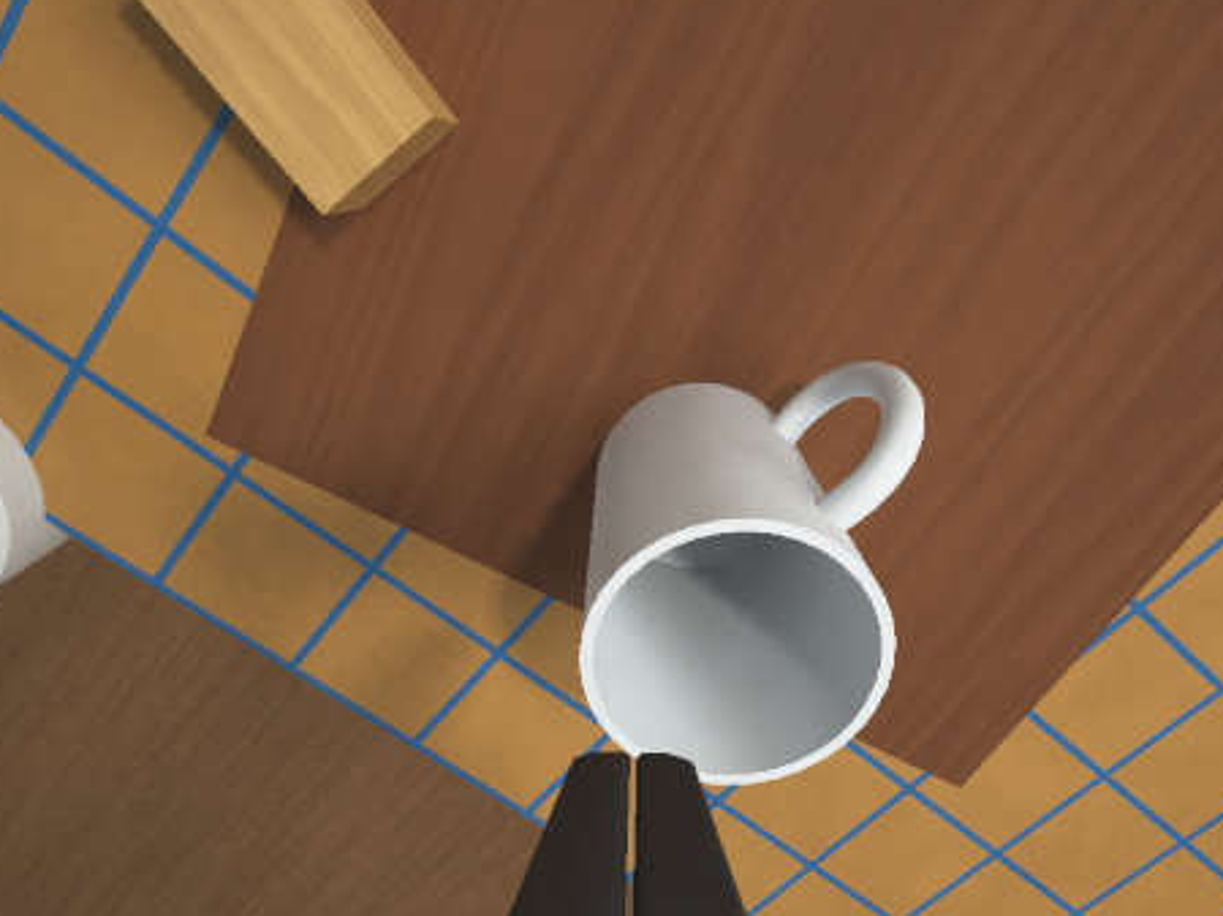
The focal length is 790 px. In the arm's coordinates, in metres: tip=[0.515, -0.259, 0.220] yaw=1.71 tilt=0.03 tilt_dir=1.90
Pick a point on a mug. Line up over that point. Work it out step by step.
Mug: at (748, 607)
Going straight down, the gripper lands at: (629, 394)
Gap right in the image ≈ 0.042 m
Gap up in the image ≈ -0.061 m
Image right, in the arm's axes = (cos(yaw), sin(yaw)) = (cos(1.71), sin(1.71)) = (-0.139, 0.990)
Image up, in the arm's axes = (-sin(yaw), cos(yaw)) = (-0.990, -0.139)
Move = gap right × image right + gap up × image up = 0.042 × (-0.139, 0.990) + (-0.061) × (-0.990, -0.139) = (0.055, 0.050) m
Goal = tip + move = (0.515, -0.259) + (0.055, 0.050) = (0.570, -0.209) m
Length of the move = √(0.055² + 0.050²) = 0.074 m
Lined up before the move (within 0.02 m)? 0.074 ≥ 0.02, so no
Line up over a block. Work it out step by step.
Block: at (273, 23)
Going straight down, the gripper lands at: (629, 394)
Gap right in the image ≈ -0.093 m
Gap up in the image ≈ 0.103 m
Image right, in the arm's axes = (cos(yaw), sin(yaw)) = (cos(1.71), sin(1.71)) = (-0.139, 0.990)
Image up, in the arm's axes = (-sin(yaw), cos(yaw)) = (-0.990, -0.139)
Move = gap right × image right + gap up × image up = -0.093 × (-0.139, 0.990) + 0.103 × (-0.990, -0.139) = (-0.089, -0.106) m
Goal = tip + move = (0.515, -0.259) + (-0.089, -0.106) = (0.426, -0.365) m
Length of the move = √((-0.089)² + (-0.106)²) = 0.138 m
Lined up before the move (within 0.02 m)? 0.138 ≥ 0.02, so no
